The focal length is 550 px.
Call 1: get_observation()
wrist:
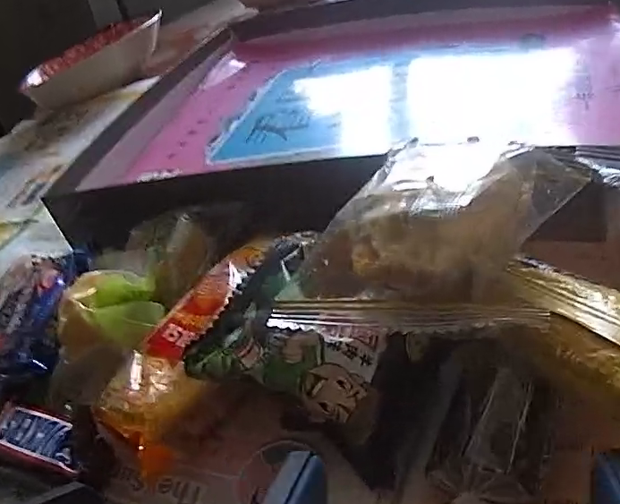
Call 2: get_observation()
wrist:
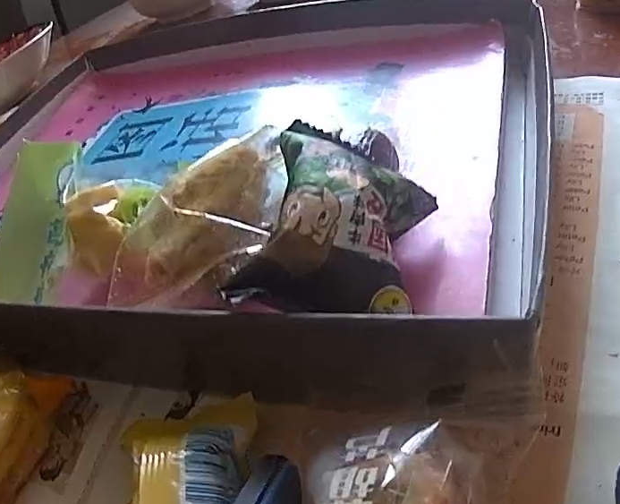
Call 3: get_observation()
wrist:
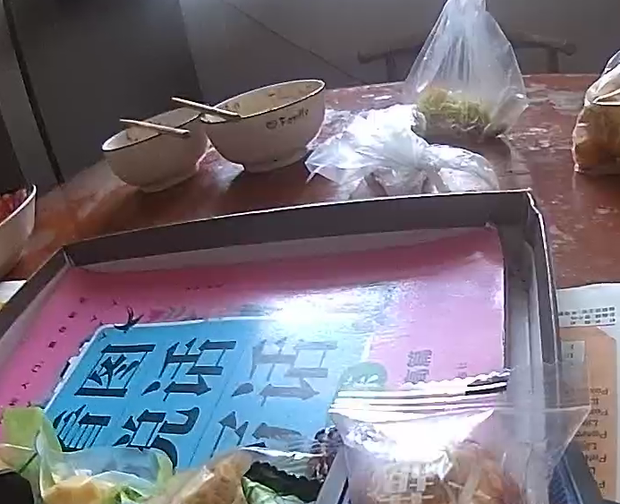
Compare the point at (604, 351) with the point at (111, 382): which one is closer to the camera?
The point at (604, 351)
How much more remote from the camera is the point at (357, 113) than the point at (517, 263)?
~36.1 cm
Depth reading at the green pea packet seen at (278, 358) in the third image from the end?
~13.5 cm
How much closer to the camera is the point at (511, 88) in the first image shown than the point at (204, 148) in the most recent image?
26.7 cm
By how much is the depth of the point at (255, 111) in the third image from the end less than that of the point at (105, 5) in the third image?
72.3 cm
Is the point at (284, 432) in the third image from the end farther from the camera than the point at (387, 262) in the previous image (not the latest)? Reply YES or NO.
YES
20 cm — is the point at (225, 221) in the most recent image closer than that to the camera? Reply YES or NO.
NO
